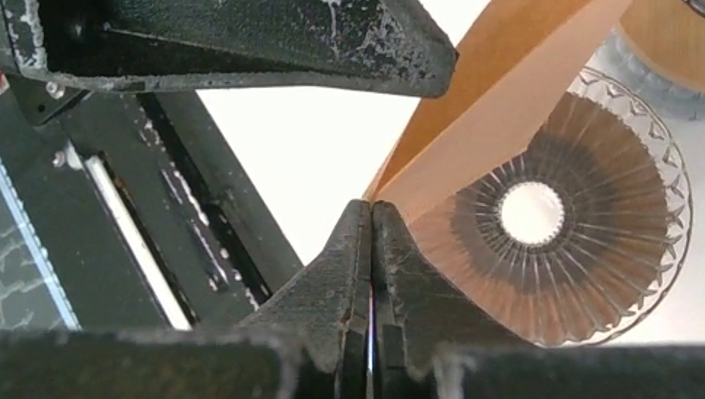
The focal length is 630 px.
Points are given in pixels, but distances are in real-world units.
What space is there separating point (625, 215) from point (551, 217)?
0.107ft

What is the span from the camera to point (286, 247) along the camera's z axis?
1.418 ft

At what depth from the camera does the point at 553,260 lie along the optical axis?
0.827 ft

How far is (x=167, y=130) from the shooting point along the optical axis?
0.463 metres

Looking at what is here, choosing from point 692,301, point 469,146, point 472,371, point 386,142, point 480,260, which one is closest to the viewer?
point 472,371

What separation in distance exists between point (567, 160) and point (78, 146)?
14.48 inches

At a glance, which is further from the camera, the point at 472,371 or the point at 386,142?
the point at 386,142

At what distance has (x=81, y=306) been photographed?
0.460m

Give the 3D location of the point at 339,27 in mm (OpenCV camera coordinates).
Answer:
(-2, -33, 120)

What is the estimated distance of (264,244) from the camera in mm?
437

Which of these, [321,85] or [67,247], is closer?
[321,85]

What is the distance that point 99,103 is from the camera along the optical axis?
1.557 feet

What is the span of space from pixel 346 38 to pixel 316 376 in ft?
0.301

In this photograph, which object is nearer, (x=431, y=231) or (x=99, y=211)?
(x=431, y=231)

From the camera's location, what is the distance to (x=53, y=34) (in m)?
0.113

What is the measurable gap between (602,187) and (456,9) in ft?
0.691

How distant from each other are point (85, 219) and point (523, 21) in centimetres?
40.6

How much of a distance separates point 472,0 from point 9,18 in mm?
349

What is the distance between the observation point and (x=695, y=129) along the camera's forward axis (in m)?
0.370

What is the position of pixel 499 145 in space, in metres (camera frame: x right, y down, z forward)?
(0.037, -0.014, 0.156)

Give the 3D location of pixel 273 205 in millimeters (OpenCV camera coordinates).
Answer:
(-54, 3, 437)

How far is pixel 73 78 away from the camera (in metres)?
0.118

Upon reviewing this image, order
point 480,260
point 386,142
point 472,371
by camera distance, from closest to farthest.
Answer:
point 472,371, point 480,260, point 386,142
